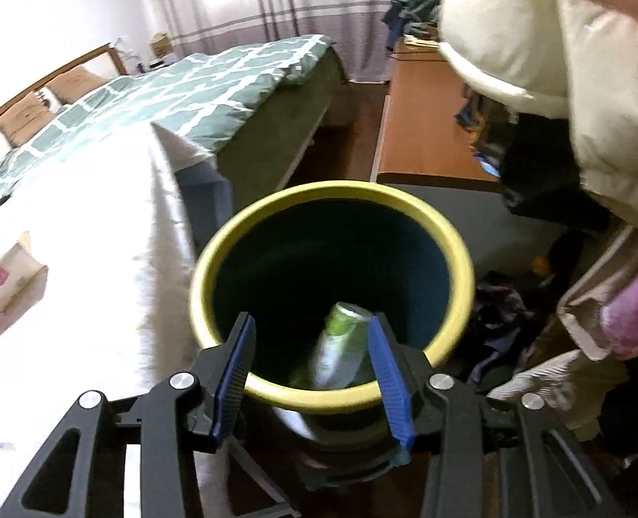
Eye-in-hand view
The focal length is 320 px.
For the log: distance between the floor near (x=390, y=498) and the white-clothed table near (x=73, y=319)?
roughly 82.6 centimetres
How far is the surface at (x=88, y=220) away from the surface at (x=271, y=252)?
roughly 21.0 centimetres
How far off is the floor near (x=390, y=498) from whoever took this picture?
roughly 63.5 centimetres
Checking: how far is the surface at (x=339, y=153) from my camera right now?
roughly 180.6 centimetres
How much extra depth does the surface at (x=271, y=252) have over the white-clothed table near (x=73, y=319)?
roughly 15.3 centimetres
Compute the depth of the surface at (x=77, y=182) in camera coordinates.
roughly 33.1 centimetres
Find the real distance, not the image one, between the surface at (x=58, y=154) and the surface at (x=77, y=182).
roughly 131.9 centimetres
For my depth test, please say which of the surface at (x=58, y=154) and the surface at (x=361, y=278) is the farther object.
the surface at (x=58, y=154)
